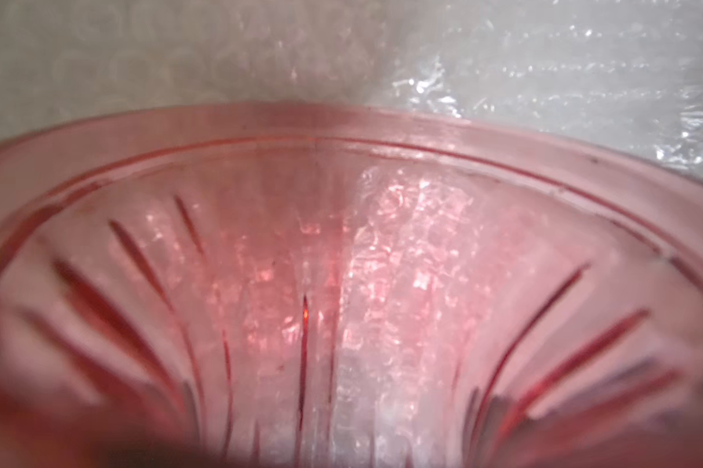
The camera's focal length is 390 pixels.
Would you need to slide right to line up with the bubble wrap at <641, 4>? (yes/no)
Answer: yes
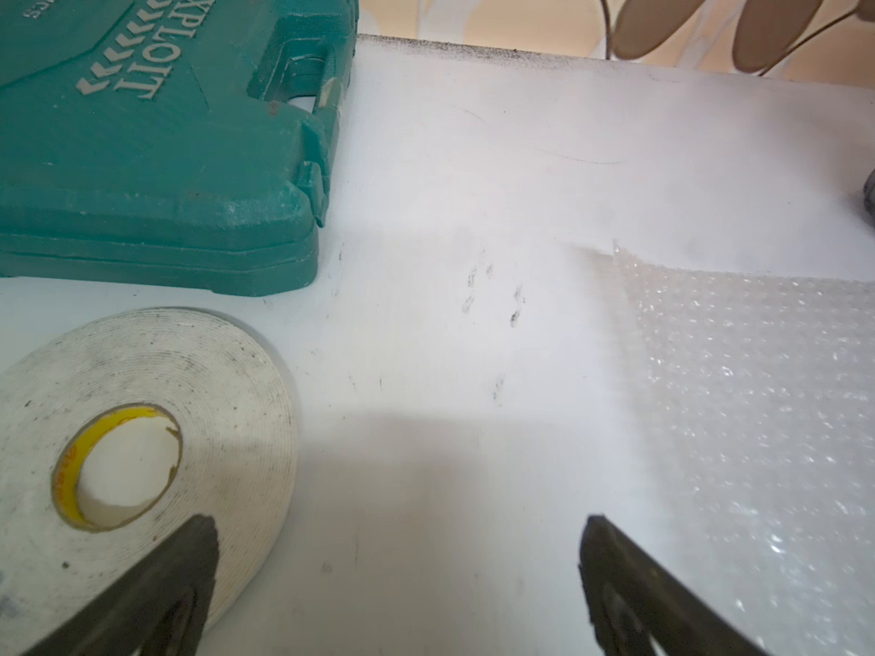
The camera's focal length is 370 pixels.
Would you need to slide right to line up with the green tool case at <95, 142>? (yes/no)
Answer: no
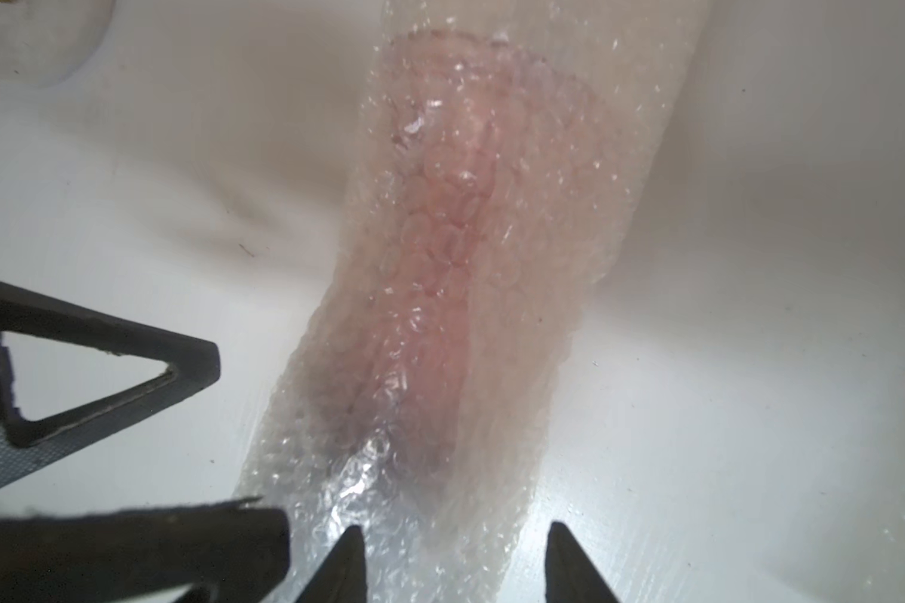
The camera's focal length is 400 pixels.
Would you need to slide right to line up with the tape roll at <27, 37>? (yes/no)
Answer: no
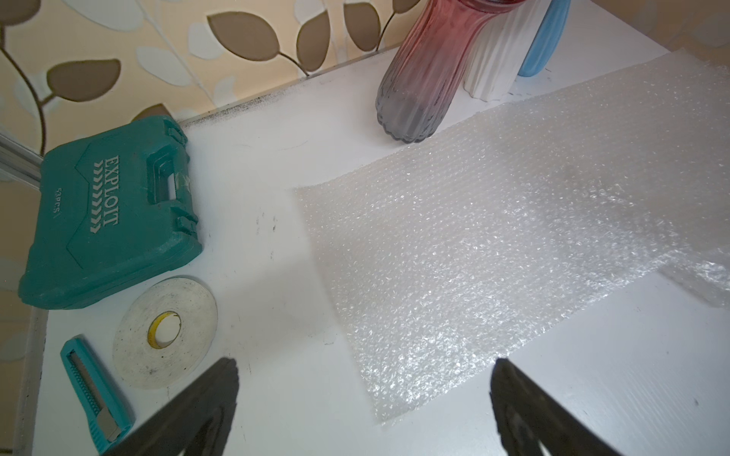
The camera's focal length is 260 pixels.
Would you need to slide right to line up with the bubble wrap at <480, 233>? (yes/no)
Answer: yes
